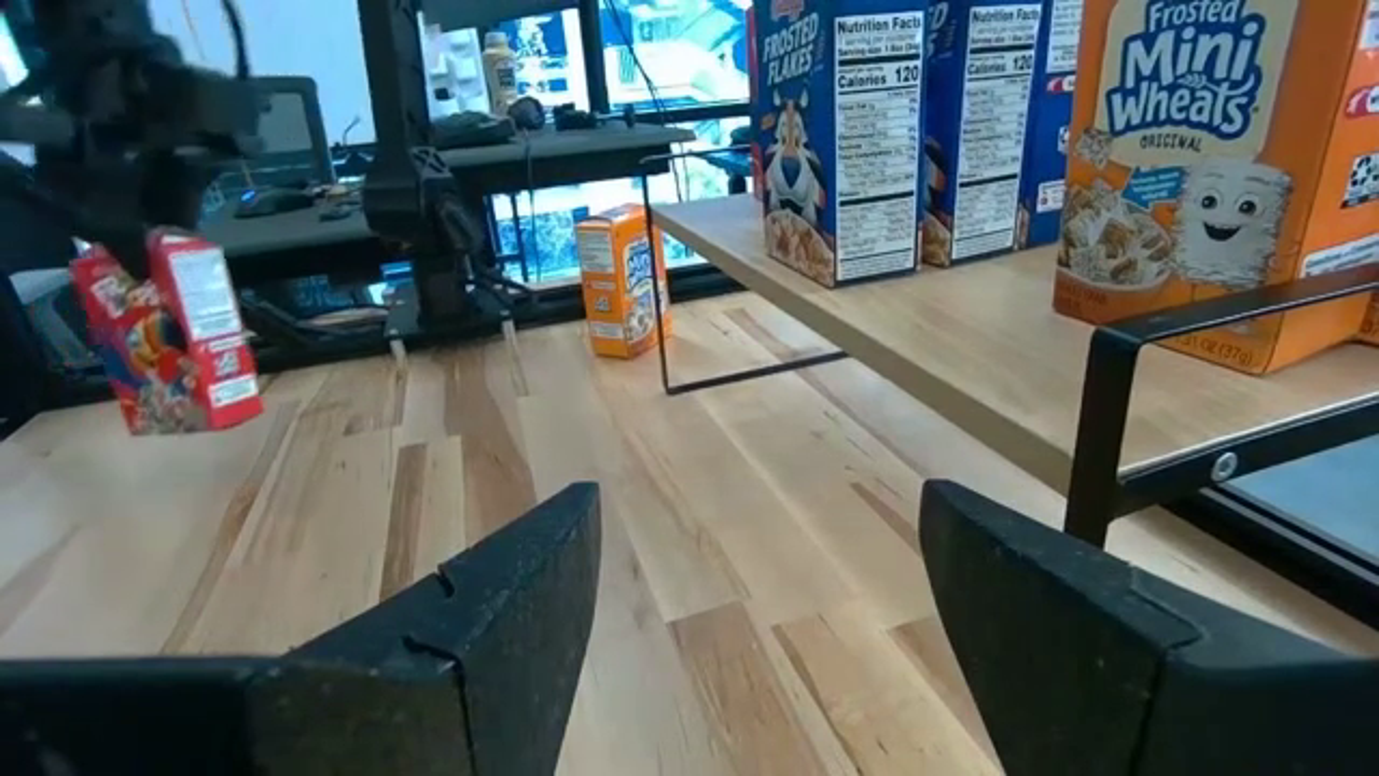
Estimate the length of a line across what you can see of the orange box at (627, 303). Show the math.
True span: about 12.8 cm
Opposite edges: (615, 209), (634, 354)
Span in pixels = sqrt((634 - 615)^2 + (354 - 209)^2) = 146 px
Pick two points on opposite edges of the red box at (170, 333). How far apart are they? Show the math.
True span: about 9.2 cm
Opposite edges: (100, 355), (238, 313)
Span in pixels = sqrt((238 - 100)^2 + (355 - 313)^2) = 144 px
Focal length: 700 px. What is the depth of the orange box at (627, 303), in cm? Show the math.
Distance from the camera = focal length * true span / span in pixels = 700 * 12.8 / 146 = 61.4 cm
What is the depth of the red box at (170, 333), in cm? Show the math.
Distance from the camera = focal length * true span / span in pixels = 700 * 9.2 / 144 = 44.7 cm
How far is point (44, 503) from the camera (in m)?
0.472
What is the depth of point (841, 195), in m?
0.274
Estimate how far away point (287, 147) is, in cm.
158.8
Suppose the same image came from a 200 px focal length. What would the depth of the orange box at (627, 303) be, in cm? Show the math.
Distance from the camera = focal length * true span / span in pixels = 200 * 12.8 / 146 = 17.5 cm
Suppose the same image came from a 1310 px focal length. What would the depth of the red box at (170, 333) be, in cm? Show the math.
Distance from the camera = focal length * true span / span in pixels = 1310 * 9.2 / 144 = 83.7 cm
